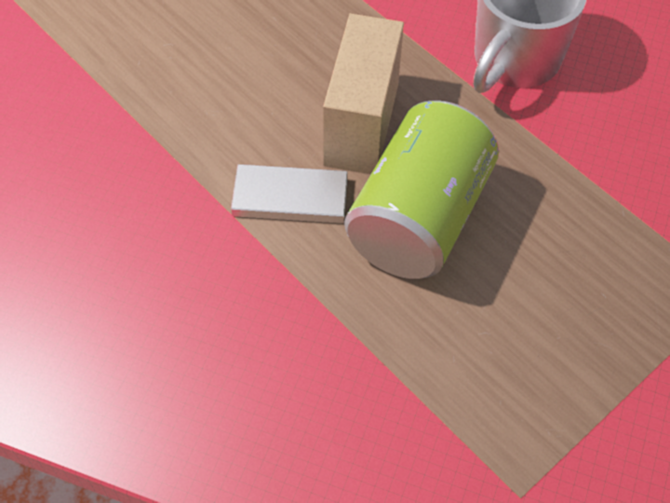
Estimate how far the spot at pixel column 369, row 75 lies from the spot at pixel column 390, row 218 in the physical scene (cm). 12.4 centimeters.
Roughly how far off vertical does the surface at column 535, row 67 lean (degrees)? 5 deg.
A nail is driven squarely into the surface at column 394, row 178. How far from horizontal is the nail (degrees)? 68 deg.
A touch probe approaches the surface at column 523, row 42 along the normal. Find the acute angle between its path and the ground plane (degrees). 3 deg.
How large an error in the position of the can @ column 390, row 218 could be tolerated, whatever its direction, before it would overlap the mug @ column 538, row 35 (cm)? 5.1 centimeters.
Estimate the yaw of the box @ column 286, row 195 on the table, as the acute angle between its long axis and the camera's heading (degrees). 87 deg.
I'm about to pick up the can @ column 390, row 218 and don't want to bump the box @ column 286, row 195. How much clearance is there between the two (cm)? 1.8 centimeters.
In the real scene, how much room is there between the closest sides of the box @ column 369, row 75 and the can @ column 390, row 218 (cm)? 0.7 centimeters.
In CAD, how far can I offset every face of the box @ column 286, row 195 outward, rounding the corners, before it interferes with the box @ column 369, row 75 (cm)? 0.8 centimeters.
